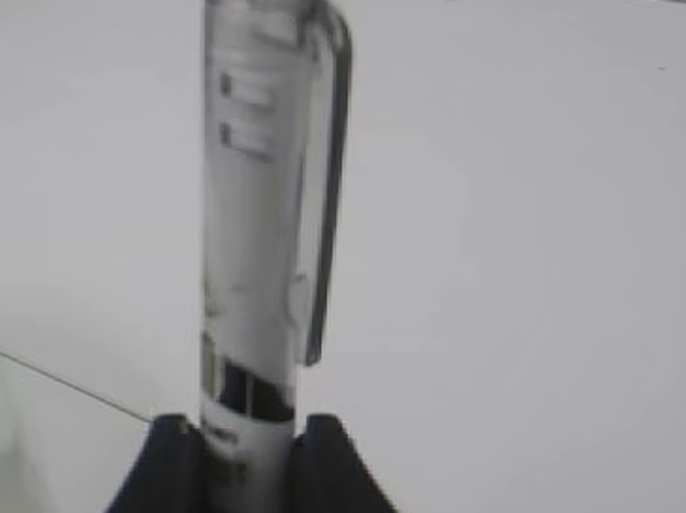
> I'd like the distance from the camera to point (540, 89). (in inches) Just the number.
25.0
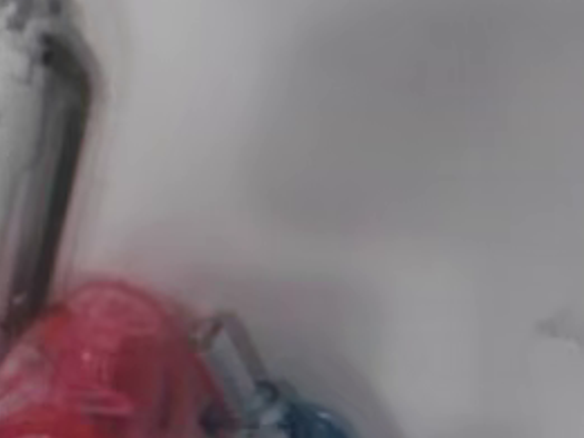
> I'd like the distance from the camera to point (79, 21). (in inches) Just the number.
5.0
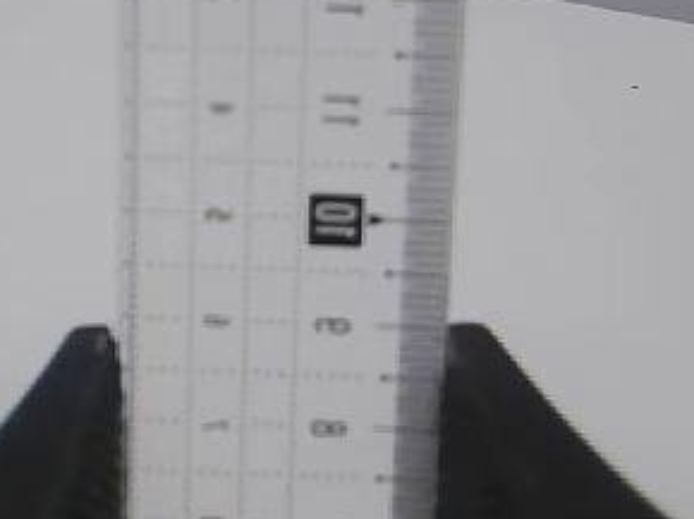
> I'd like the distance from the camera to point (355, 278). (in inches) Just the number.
3.9
